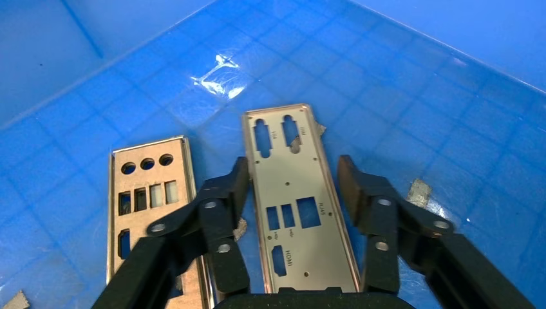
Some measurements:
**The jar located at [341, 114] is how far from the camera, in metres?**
jar not found

**camera to the tan plate located at [145, 199] distance pls
Give it in metres.**
about 0.160 m

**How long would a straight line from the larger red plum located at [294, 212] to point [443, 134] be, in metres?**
larger red plum not found

**I need the depth offset of point [39, 111] relative to point [163, 188], please. Give it in metres.**
about 0.033 m

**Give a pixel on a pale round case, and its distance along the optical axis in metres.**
pale round case not found

